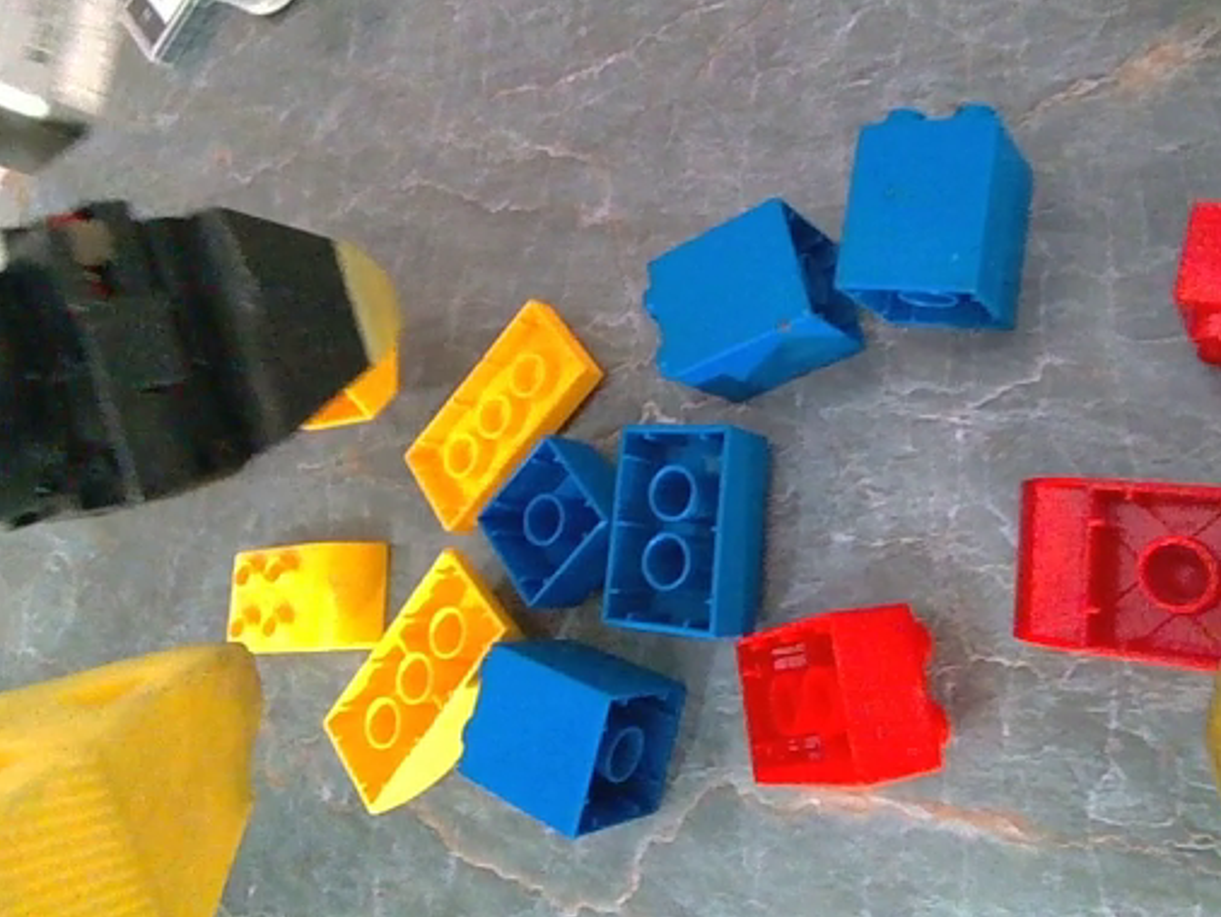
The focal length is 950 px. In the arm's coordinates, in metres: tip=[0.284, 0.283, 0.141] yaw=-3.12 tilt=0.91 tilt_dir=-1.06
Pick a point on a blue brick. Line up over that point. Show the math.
Blue brick: at (935, 228)
Spot straight below the gripper: (1048, 667)
Gap right in the picture ≈ -0.006 m
Gap up in the picture ≈ 0.086 m
Picture right, in the arm's axes = (cos(yaw), sin(yaw)) = (cos(-3.12), sin(-3.12)) = (-1.000, -0.022)
Picture up, in the arm's axes = (-sin(yaw), cos(yaw)) = (0.022, -1.000)
Move = gap right × picture right + gap up × picture up = -0.006 × (-1.000, -0.022) + 0.086 × (0.022, -1.000) = (0.008, -0.086) m
Target = tip + move = (0.284, 0.283) + (0.008, -0.086) = (0.292, 0.197) m
Length of the move = √(0.008² + (-0.086)²) = 0.086 m
Lined up to begin with (within 0.02 m)? 0.086 ≥ 0.02, so no
